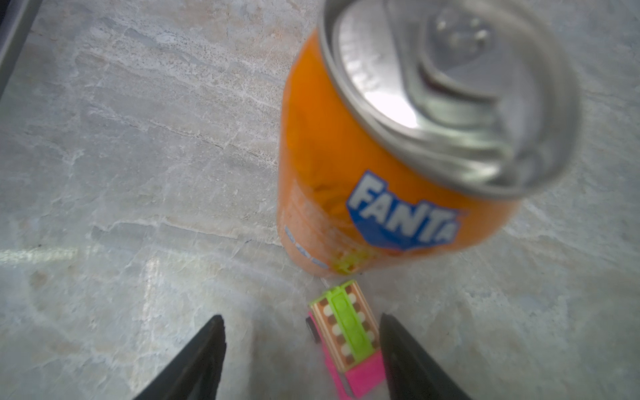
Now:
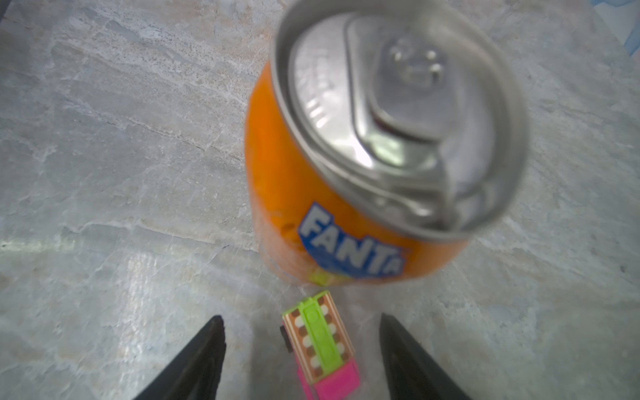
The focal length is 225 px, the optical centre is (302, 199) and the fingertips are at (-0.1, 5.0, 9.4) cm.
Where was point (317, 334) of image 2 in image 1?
[346, 322]
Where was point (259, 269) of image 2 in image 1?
[282, 263]
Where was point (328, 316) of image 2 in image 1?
[357, 304]
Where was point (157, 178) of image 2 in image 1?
[179, 177]
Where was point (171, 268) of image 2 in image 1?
[197, 263]
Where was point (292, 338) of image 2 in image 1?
[322, 327]
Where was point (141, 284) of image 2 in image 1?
[169, 279]
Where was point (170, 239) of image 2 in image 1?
[194, 235]
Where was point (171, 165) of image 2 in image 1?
[192, 163]
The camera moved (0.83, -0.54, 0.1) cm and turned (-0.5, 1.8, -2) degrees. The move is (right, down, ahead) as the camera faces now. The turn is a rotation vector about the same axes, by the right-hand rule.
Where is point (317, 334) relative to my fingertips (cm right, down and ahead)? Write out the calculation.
Match in image 1: (346, 322)
Lens distortion: small
Corrected for the turn = (346, 322) rotated by (0.5, -1.8, 2) degrees = (334, 320)
Parallax in x = 334 − 317 = 17 px
Pixels from centre = 334 − 302 = 32 px
Depth = (focal length × move right − pixels from centre × move ahead) ÷ parallax = (225 × 0.83 − 32 × 0.1) ÷ 17 = (186.75 − 3.2) ÷ 17 = 183.55 ÷ 17 = 10.8 cm
Right of the camera ≈ 0.7 cm
Down from the camera ≈ 6.1 cm
Offset = (right, down, depth) − fingertips = (0.7, 6.1, 10.8) − (-0.1, 5.0, 9.4) = (0.8, 1.1, 1.4) cm
Is that point where the fingertips would close? maybe
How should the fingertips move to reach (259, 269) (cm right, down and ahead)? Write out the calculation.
Match in image 1: (282, 263)
Lens distortion: small
Corrected for the turn = (282, 263) rotated by (0.5, -1.8, 2) degrees = (273, 260)
Parallax in x = 273 − 259 = 14 px
Pixels from centre = 273 − 302 = -29 px
Depth = (focal length × move right − pixels from centre × move ahead) ÷ parallax = (225 × 0.83 − (-29) × 0.1) ÷ 14 = (186.75 − (-2.9)) ÷ 14 = 189.65 ÷ 14 = 13.5 cm
Right of the camera ≈ -2.6 cm
Down from the camera ≈ 4.0 cm
Offset = (right, down, depth) − fingertips = (-2.6, 4.0, 13.5) − (-0.1, 5.0, 9.4) = (-2.5, -1.0, 4.1) cm
Is that point where the fingertips would close? no
